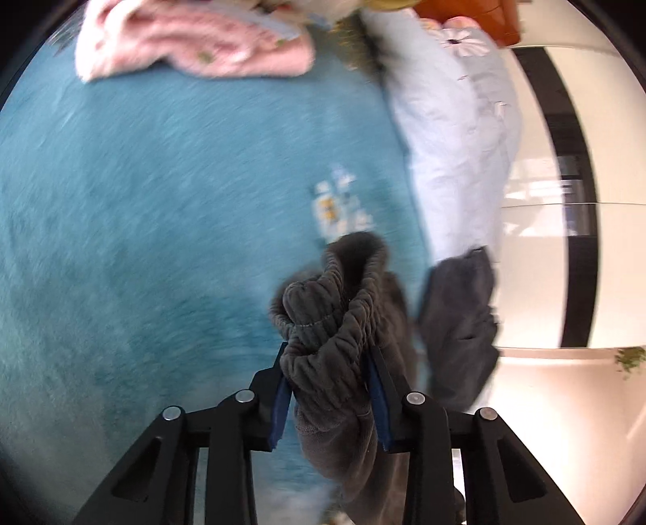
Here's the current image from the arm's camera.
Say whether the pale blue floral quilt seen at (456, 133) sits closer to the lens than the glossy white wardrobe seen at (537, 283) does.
Yes.
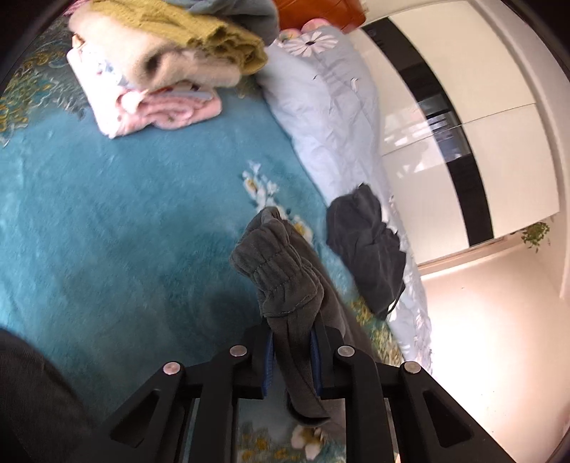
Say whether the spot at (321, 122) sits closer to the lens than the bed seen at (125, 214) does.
No.
